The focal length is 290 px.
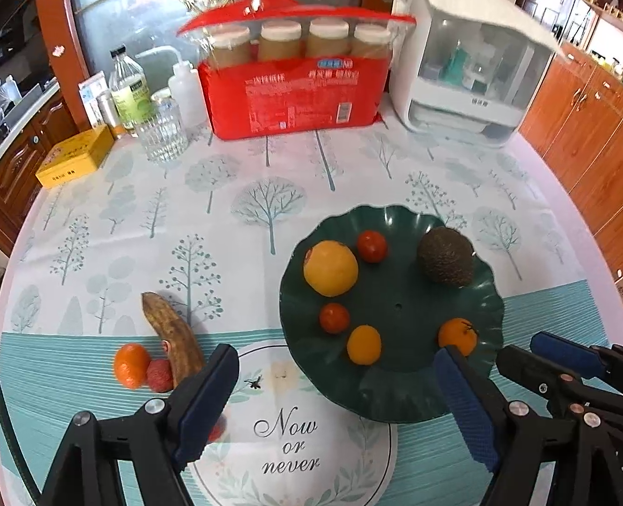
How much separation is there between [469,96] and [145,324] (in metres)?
0.570

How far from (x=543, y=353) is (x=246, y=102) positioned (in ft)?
1.492

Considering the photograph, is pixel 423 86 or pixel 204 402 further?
pixel 423 86

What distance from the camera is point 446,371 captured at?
9.6 centimetres

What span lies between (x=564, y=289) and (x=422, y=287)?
259 mm

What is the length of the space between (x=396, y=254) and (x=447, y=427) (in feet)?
0.659

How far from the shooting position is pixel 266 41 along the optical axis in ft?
1.006

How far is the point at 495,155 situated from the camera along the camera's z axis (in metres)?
0.461

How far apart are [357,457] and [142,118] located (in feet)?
2.107

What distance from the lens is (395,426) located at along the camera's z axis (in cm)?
22.8

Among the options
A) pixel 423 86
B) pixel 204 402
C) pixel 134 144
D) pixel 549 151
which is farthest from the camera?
pixel 549 151

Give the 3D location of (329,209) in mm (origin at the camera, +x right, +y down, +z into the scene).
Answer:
(23, -56, 367)

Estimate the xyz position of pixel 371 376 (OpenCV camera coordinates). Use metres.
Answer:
(0.055, 0.115, 0.245)

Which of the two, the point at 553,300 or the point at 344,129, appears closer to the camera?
the point at 553,300

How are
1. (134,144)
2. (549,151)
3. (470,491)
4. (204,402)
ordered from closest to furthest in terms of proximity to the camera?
(204,402) → (470,491) → (134,144) → (549,151)

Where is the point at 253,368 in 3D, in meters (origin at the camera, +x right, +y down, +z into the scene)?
(-0.057, 0.111, 0.259)

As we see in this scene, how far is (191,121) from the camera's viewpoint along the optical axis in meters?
0.469

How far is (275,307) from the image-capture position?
29.4cm

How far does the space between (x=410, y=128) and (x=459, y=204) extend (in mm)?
186

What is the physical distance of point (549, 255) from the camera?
337mm

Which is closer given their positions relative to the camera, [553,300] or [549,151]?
[553,300]

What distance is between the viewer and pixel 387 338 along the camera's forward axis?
0.269 meters

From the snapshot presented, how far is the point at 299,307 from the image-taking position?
274 mm
